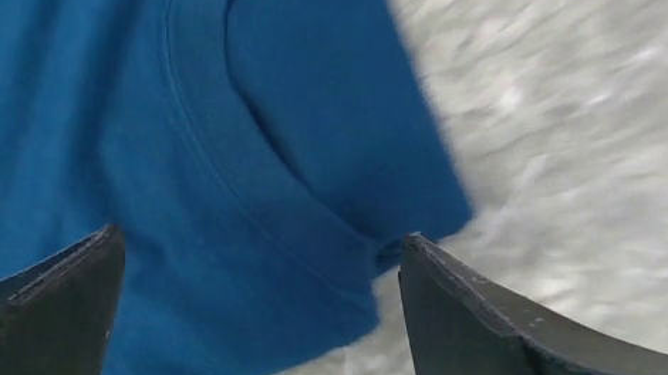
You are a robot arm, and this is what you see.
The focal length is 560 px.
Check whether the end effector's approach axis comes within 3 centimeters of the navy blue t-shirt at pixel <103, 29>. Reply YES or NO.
NO
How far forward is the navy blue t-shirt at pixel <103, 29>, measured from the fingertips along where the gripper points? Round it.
roughly 9 centimeters
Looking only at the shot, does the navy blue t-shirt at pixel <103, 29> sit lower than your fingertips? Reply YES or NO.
NO
